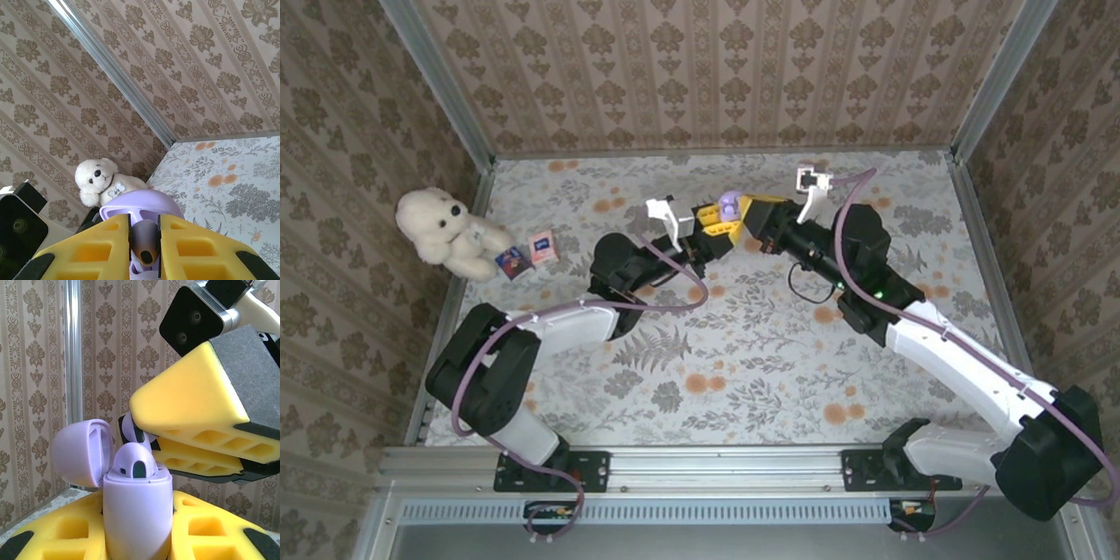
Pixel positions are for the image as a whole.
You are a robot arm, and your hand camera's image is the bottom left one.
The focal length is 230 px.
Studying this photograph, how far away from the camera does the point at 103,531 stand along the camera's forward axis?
0.061 meters

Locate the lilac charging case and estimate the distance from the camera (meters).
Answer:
(137,514), 0.057 meters

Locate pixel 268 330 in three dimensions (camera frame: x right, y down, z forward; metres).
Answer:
(0.077, -0.053, 0.139)

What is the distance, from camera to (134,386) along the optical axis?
0.717m

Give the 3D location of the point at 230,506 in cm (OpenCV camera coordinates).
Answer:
(25.9, 24.8, 66.5)

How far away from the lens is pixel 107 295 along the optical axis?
2.313ft

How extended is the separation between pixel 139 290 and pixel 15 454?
0.576m

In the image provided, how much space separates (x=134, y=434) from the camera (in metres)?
0.088

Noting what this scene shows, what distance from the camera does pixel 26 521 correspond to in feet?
1.904

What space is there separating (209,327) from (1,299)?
569 millimetres

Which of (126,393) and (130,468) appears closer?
(130,468)

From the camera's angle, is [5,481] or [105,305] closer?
[5,481]

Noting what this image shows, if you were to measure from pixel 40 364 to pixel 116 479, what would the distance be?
0.677 metres

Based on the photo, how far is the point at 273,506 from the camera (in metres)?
0.623

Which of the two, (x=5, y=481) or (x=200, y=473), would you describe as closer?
(x=200, y=473)

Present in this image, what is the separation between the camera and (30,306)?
60.4 cm

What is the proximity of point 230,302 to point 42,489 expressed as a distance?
2.366ft

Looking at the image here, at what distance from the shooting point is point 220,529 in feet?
0.211
